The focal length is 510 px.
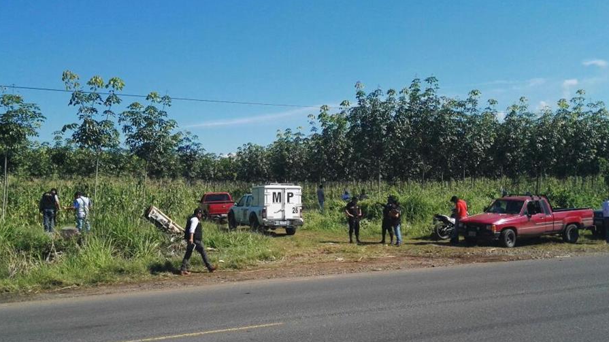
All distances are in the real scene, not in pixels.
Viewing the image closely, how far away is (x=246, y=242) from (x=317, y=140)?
22.3m

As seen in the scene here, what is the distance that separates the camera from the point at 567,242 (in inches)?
740

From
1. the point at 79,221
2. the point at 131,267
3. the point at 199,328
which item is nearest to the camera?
the point at 199,328

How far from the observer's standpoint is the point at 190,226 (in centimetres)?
1237

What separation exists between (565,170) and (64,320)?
109 feet

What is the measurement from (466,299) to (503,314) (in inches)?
48.0

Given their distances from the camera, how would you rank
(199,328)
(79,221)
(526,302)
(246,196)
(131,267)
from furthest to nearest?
1. (246,196)
2. (79,221)
3. (131,267)
4. (526,302)
5. (199,328)

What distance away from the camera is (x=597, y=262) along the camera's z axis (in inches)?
537

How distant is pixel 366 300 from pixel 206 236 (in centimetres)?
815

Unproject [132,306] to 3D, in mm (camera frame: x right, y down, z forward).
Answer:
(-3034, 2387, 8944)

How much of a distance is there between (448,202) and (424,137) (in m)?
4.96

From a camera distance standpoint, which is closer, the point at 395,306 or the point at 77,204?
the point at 395,306

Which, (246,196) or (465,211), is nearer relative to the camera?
(465,211)

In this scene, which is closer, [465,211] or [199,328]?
[199,328]

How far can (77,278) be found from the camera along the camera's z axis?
1166 cm

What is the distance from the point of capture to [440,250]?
55.3ft

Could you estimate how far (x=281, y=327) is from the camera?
7.13 metres

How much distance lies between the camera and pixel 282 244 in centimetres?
1775

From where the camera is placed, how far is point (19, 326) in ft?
24.8

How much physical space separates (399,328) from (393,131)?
21028mm

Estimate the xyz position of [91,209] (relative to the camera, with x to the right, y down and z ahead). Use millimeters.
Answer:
(-6301, 1128, 15034)

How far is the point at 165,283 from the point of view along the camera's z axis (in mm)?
11448

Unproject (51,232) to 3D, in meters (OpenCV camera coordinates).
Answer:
(-7.16, 1.75, 14.34)
